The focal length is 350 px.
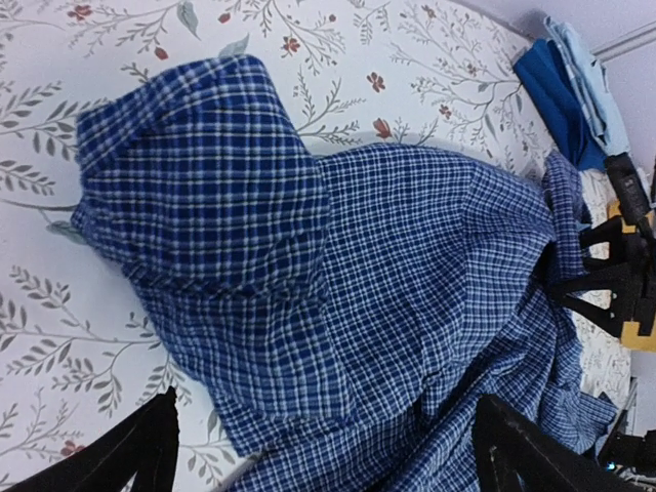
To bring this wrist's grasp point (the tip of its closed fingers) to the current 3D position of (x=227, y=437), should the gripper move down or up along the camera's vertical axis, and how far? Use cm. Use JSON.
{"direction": "down", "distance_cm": 5.3}

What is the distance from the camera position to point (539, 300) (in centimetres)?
28.2

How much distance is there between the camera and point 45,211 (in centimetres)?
13.4

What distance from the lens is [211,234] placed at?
0.10 meters

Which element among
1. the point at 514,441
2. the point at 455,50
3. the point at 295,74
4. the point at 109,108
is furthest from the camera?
the point at 455,50

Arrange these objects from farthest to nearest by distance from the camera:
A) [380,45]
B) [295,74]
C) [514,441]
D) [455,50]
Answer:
[455,50] → [380,45] → [295,74] → [514,441]

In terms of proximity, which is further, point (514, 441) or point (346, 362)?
point (346, 362)

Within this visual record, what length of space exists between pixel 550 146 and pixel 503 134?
0.13 meters

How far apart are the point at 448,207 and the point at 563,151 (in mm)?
294

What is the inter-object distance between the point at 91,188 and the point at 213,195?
0.04 meters

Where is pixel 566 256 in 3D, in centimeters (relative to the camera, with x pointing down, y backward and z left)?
(1.4, -25.9, -21.3)

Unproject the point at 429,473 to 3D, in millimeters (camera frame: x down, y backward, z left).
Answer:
(144, -178, -65)

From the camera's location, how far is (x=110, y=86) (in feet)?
0.51

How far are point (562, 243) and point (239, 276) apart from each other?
0.922ft

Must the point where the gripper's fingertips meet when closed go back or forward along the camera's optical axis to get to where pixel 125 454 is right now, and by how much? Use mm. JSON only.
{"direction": "back", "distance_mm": 31}

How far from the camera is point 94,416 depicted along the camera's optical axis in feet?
0.43

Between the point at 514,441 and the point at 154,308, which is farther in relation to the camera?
the point at 154,308

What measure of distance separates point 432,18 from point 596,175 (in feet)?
1.36

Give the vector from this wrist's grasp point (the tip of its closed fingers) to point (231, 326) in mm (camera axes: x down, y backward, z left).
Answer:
(-20, -32, 36)

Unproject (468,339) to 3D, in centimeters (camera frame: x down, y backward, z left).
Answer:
(6.4, -20.8, -9.4)

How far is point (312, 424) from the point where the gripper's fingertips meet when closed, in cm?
9.7

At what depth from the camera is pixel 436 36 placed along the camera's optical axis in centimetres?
29.3

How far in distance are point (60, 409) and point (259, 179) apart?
15.0 centimetres

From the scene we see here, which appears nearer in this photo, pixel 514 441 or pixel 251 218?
pixel 514 441

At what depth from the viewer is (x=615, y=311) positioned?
0.721 feet

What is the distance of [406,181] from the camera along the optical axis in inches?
8.57

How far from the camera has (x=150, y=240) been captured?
105 mm
